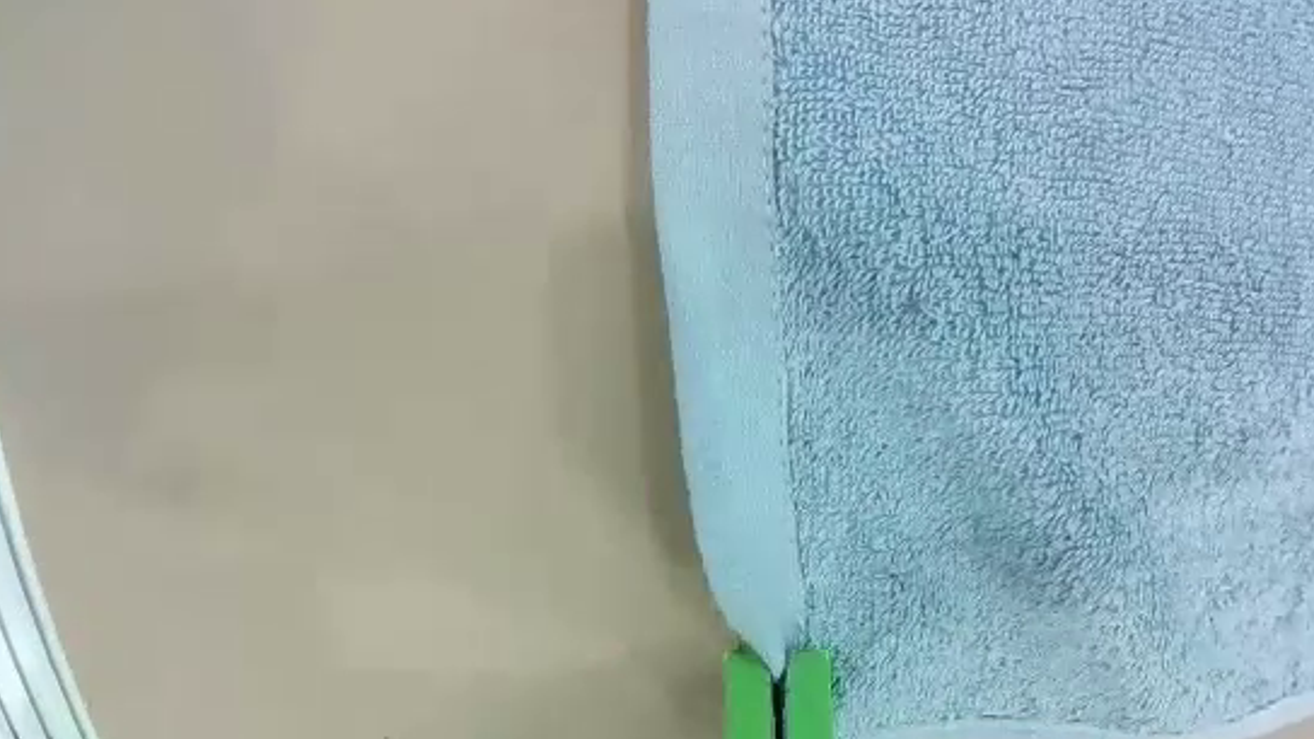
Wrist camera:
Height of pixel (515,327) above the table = 0.0 centimetres.
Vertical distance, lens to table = 13.5 centimetres.
